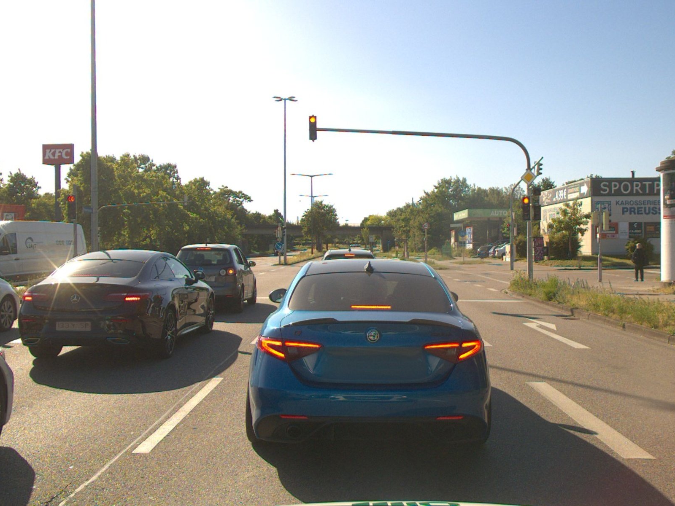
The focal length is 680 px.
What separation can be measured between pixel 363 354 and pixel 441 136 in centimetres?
2102

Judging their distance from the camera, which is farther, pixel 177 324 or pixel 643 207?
pixel 643 207

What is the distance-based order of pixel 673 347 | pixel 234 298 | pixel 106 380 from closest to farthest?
1. pixel 106 380
2. pixel 673 347
3. pixel 234 298

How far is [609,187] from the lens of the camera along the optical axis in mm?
54322

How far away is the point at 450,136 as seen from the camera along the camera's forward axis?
24588mm

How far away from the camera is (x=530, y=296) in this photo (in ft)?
69.9

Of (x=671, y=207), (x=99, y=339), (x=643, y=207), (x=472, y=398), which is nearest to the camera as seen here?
(x=472, y=398)

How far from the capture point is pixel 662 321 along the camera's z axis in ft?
42.5

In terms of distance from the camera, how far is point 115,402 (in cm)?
686

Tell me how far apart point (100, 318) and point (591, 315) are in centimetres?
1137

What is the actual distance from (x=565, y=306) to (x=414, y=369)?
14.1 meters

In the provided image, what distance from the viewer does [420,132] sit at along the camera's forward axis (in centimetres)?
2462

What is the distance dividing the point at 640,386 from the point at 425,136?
1774cm

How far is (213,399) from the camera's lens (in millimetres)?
6969

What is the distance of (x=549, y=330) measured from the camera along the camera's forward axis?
43.4 feet

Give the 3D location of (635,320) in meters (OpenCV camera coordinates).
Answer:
(6.11, 1.32, 13.71)

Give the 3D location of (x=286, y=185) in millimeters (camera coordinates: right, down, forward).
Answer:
(-4602, -5807, 61641)

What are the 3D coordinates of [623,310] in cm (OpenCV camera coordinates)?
(611, 118, 1429)

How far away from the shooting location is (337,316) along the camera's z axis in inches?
181

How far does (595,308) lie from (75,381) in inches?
474

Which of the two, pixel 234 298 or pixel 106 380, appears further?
pixel 234 298

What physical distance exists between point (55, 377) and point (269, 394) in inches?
183
